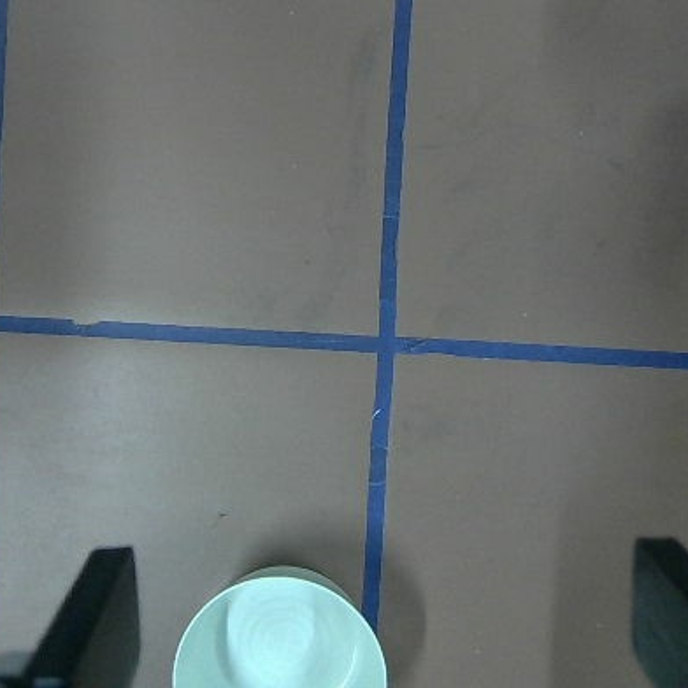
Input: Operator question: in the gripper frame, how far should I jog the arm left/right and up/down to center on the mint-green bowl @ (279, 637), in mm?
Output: Left 38 mm, down 193 mm.
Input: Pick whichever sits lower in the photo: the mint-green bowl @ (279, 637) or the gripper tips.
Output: The mint-green bowl @ (279, 637).
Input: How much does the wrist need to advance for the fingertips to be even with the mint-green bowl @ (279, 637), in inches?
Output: ~11.9 in.
